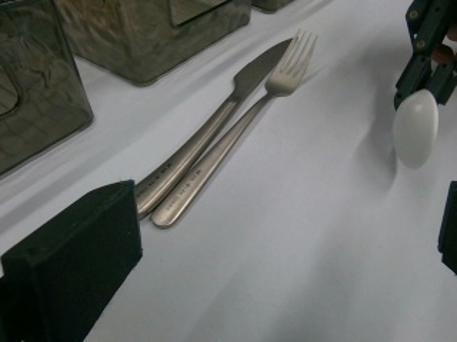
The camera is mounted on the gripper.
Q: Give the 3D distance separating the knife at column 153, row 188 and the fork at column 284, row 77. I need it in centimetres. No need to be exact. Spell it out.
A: fourteen centimetres
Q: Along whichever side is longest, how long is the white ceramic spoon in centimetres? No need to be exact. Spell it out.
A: four centimetres
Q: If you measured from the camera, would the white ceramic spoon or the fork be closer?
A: the white ceramic spoon
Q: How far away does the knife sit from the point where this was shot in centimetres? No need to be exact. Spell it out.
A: seventeen centimetres
